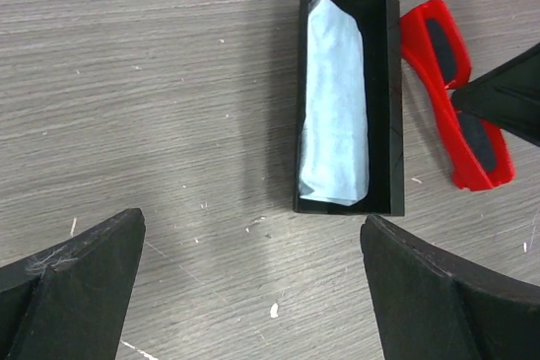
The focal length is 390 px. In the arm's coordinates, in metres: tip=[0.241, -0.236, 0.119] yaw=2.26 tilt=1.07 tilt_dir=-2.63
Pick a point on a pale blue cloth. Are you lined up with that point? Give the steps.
Pale blue cloth: pixel (334, 151)
Where the gripper would land, going straight down: (201, 228)
Gap right in the image: about 0.087 m
Gap up in the image: about 0.054 m
Image right, in the arm's axes = (cos(yaw), sin(yaw)) = (cos(2.26), sin(2.26)) = (-0.636, 0.772)
Image up, in the arm's axes = (-sin(yaw), cos(yaw)) = (-0.772, -0.636)
Move = gap right * image right + gap up * image up = 0.087 * (-0.636, 0.772) + 0.054 * (-0.772, -0.636) = (-0.097, 0.033) m
New position = tip + move = (0.241, -0.236) + (-0.097, 0.033) = (0.144, -0.203) m
Distance to move = sqrt((-0.097)^2 + 0.033^2) = 0.102 m
Lined up (within 0.02 m)? 0.102 >= 0.02, so no
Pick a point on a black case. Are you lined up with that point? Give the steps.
Black case: pixel (373, 8)
Where the gripper would land, going straight down: (201, 228)
Gap right in the image: about 0.114 m
Gap up in the image: about 0.159 m
Image right, in the arm's axes = (cos(yaw), sin(yaw)) = (cos(2.26), sin(2.26)) = (-0.636, 0.772)
Image up, in the arm's axes = (-sin(yaw), cos(yaw)) = (-0.772, -0.636)
Move = gap right * image right + gap up * image up = 0.114 * (-0.636, 0.772) + 0.159 * (-0.772, -0.636) = (-0.195, -0.013) m
New position = tip + move = (0.241, -0.236) + (-0.195, -0.013) = (0.046, -0.249) m
Distance to move = sqrt((-0.195)^2 + (-0.013)^2) = 0.195 m
Lined up (within 0.02 m)? 0.195 >= 0.02, so no
